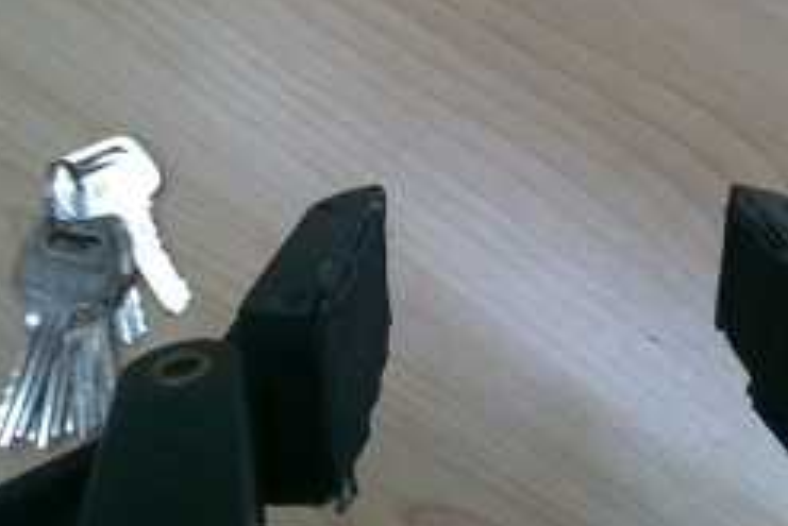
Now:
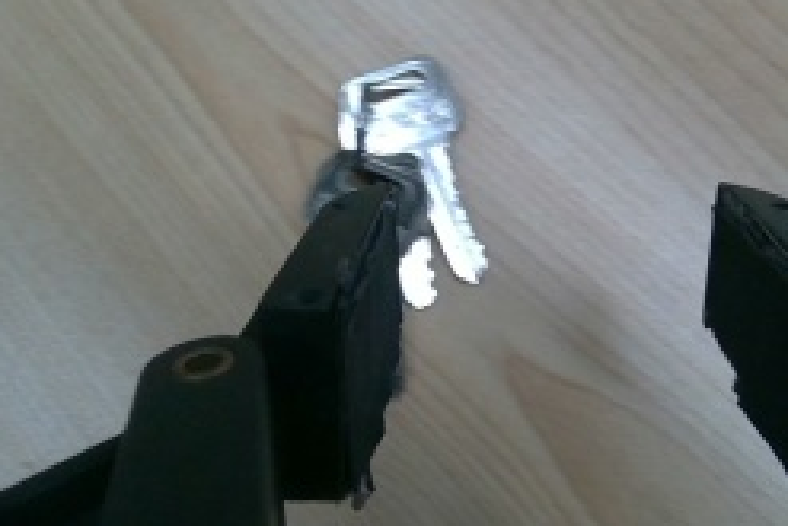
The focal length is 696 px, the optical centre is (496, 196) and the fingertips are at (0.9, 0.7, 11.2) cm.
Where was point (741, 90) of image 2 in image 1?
[400, 115]
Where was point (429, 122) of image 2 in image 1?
[131, 187]
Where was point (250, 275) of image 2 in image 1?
out of view
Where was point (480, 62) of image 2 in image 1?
[179, 133]
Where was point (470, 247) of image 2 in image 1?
[175, 283]
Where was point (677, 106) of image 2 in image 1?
[348, 138]
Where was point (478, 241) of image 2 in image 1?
[181, 278]
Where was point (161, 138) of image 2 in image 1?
out of view
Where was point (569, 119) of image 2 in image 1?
[256, 164]
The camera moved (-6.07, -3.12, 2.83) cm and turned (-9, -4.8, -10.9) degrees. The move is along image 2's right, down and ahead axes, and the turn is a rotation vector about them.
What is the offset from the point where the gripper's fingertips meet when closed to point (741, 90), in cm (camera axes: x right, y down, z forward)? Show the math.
Same point in image 1: (400, 115)
Lens distortion: small
With the camera's turn undone = (400, 115) rotated by (9, 4.8, 10.9) degrees = (484, -9)
Parallax in x = 484 - 741 = -257 px
Pixels from centre = 484 - 496 = -12 px
Depth = (focal length * move right - pixels from centre * move ahead) / parallax = (696 * (-6.07) - (-12) * 2.83) / (-257) = (-4224.72 - (-33.96)) / (-257) = -4190.76 / (-257) = 16.3 cm
Right of the camera = (x - centre x) * depth / focal length = (741 - 496) * 16.3 / 696 = 5.7 cm
Down from the camera = (y - centre y) * depth / focal length = (90 - 196) * 16.3 / 696 = -2.5 cm
Offset = (right, down, depth) - fingertips = (5.7, -2.5, 16.3) - (0.9, 0.7, 11.2) = (4.8, -3.2, 5.1) cm
Would closing now pinch that exact spot? no
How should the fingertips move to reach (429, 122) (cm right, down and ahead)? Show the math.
Same point in image 1: (131, 187)
Lens distortion: small
With the camera's turn undone = (131, 187) rotated by (9, 4.8, 10.9) degrees = (213, 17)
Parallax in x = 213 - 429 = -216 px
Pixels from centre = 213 - 496 = -283 px
Depth = (focal length * move right - pixels from centre * move ahead) / parallax = (696 * (-6.07) - (-283) * 2.83) / (-216) = (-4224.72 - (-800.89)) / (-216) = -3423.83 / (-216) = 15.9 cm
Right of the camera = (x - centre x) * depth / focal length = (429 - 496) * 15.9 / 696 = -1.5 cm
Down from the camera = (y - centre y) * depth / focal length = (122 - 196) * 15.9 / 696 = -1.7 cm
Offset = (right, down, depth) - fingertips = (-1.5, -1.7, 15.9) - (0.9, 0.7, 11.2) = (-2.4, -2.4, 4.7) cm
Would closing now pinch that exact spot? no
